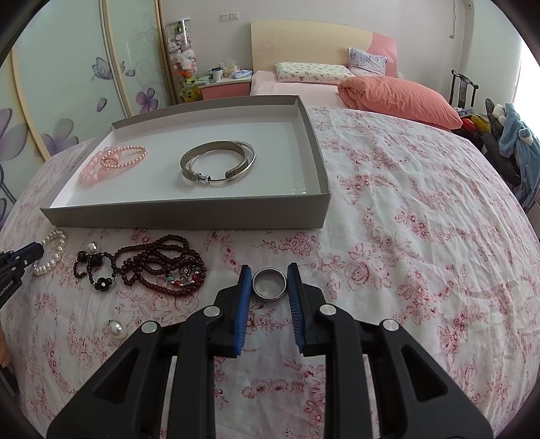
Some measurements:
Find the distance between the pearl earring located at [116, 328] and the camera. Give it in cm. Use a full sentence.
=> The estimated depth of the pearl earring located at [116, 328] from the camera is 9.7 centimetres.
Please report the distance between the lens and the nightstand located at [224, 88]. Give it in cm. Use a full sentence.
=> The camera is separated from the nightstand located at [224, 88] by 156.1 centimetres.
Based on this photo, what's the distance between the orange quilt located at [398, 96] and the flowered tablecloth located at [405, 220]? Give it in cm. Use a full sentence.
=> The distance separating the orange quilt located at [398, 96] and the flowered tablecloth located at [405, 220] is roughly 104.4 centimetres.
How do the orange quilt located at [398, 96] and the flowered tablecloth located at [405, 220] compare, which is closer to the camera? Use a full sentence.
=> Between the orange quilt located at [398, 96] and the flowered tablecloth located at [405, 220], the one that comes first in depth is the flowered tablecloth.
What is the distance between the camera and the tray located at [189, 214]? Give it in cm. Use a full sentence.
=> Looking through the camera, the tray located at [189, 214] is about 13.8 centimetres away.
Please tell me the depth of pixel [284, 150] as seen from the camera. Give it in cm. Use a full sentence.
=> Looking through the camera, pixel [284, 150] is about 22.0 centimetres away.
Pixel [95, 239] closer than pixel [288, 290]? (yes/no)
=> No.
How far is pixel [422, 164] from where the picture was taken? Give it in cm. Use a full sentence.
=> Pixel [422, 164] has a depth from the camera of 21.0 centimetres.
